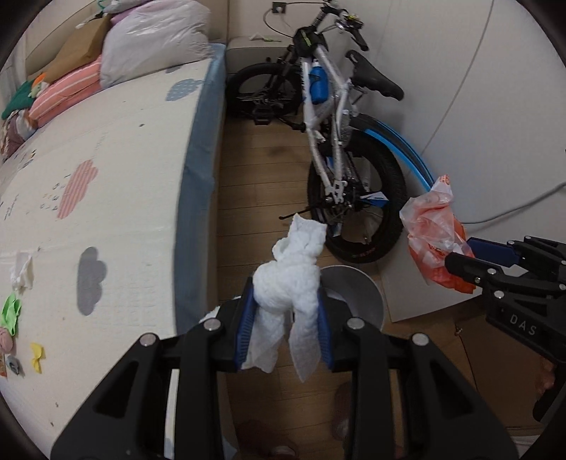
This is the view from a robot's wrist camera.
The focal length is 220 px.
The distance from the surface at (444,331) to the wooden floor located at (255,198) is 40.1 in.
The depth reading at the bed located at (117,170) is 12.4 in.
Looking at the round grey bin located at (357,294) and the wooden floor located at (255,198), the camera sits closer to the round grey bin.
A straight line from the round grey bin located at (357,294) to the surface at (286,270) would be 21.6 in long.
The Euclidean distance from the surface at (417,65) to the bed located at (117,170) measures 30.2 in.
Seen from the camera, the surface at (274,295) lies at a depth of 4.0 in.
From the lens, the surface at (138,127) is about 15.0 in away.
